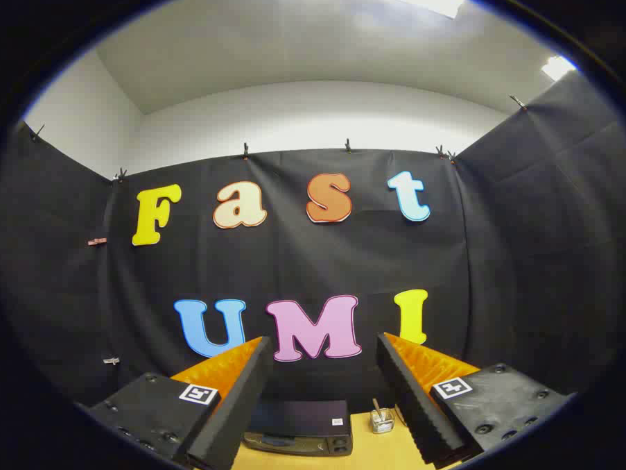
Camera-to-point at x=279, y=360 range in millimeters? Just the number.
718

How do the point at x=206, y=348 and the point at x=362, y=147 compare, which is closer to the camera?
point at x=206, y=348

How far away does the point at x=175, y=352 sit from the point where this was shot in millimeters? Just the number.
705

Calculate the distance from the point at x=206, y=348 to the point at x=347, y=270. (Unit: millimeters) Just the number.
691

how far away is the point at x=175, y=352 from the point at x=279, y=360
(Unit: millimeters) Just the number.
484

Estimate the camera's range to the point at x=347, y=270. (Unit: millimeters) Just the number.
817

